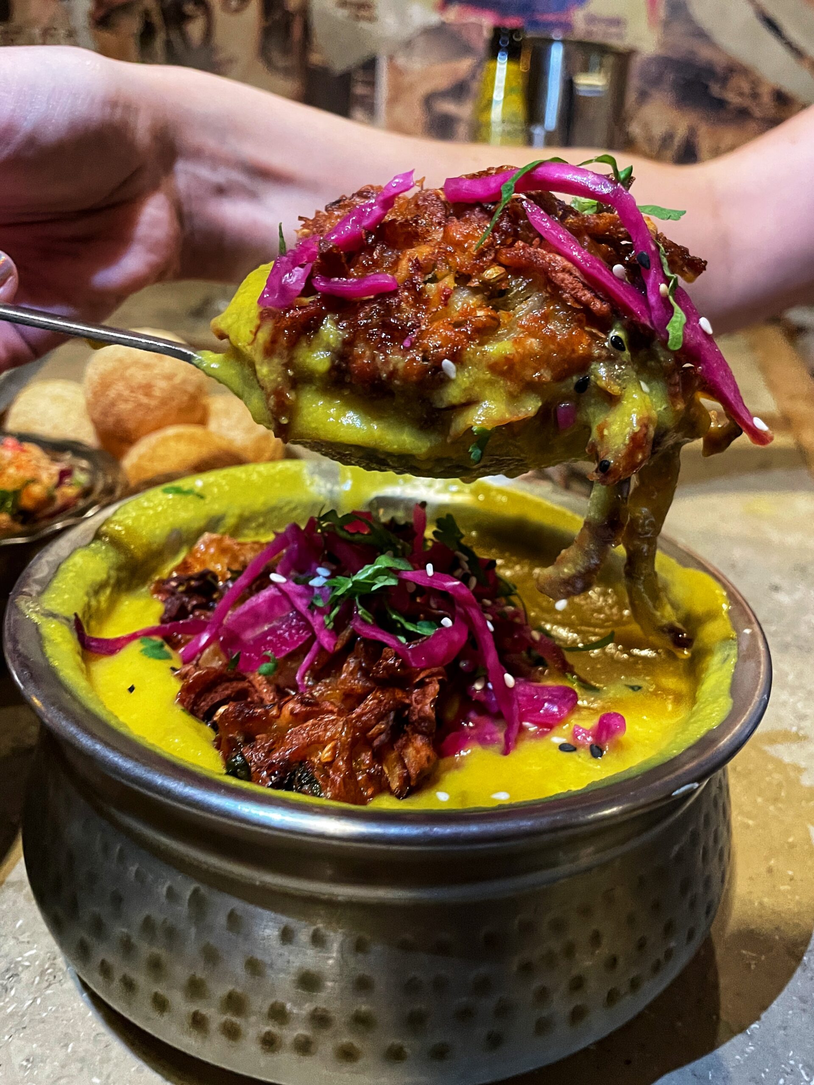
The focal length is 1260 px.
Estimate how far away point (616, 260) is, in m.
0.210
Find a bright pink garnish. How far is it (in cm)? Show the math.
Position in the image: (649, 269)
Opposite edges: (503, 171), (770, 435)
Size in the image = √((770 - 503)² + (435 - 171)²) = 375 px
Actual size ≈ 6.2 cm
Depth = focal length · actual size / size in the image = 1260 · 6.2 / 375 = 20.8 cm
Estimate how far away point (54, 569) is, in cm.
25.2
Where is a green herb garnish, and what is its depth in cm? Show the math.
Position in the image: (676, 307)
Opposite edges: (662, 245), (678, 349)
Size in the image = √((678 - 662)² + (349 - 245)²) = 105 px
Actual size ≈ 1.7 cm
Depth = focal length · actual size / size in the image = 1260 · 1.7 / 105 = 20.4 cm
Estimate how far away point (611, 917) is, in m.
0.196
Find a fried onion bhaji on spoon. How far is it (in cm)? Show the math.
Position in the image: (495, 351)
Opposite edges: (256, 272), (768, 437)
Size in the image = √((768 - 256)² + (437 - 272)²) = 538 px
Actual size ≈ 8.8 cm
Depth = focal length · actual size / size in the image = 1260 · 8.8 / 538 = 20.6 cm
